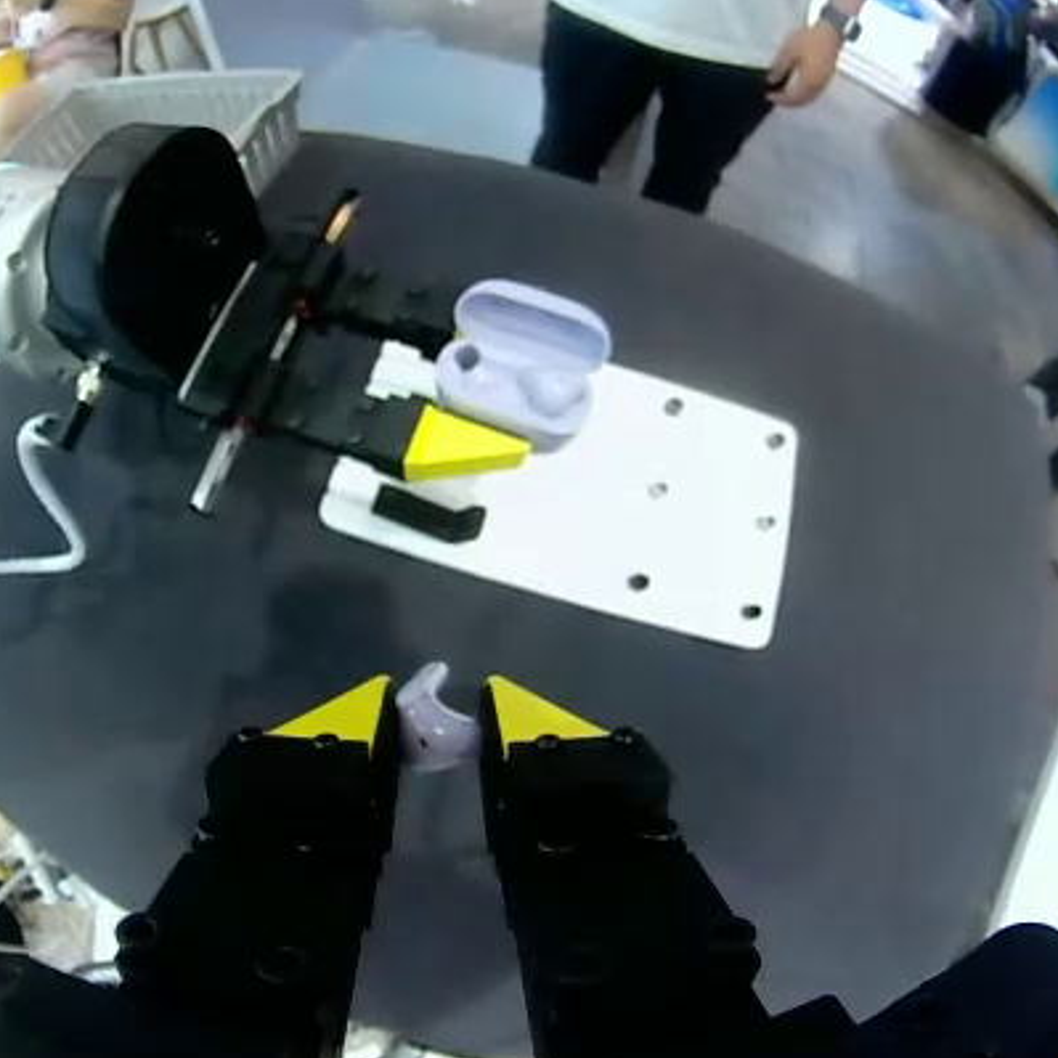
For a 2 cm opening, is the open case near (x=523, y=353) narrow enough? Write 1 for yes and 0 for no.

0

